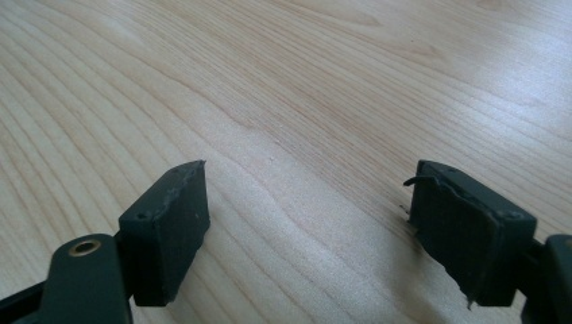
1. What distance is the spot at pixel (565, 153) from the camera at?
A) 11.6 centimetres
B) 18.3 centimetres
A
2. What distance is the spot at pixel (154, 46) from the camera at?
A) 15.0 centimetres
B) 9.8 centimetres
A
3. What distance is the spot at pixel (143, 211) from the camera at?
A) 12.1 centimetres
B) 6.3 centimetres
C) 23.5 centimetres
B
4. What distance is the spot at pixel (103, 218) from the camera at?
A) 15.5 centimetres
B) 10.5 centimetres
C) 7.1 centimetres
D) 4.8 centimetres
B
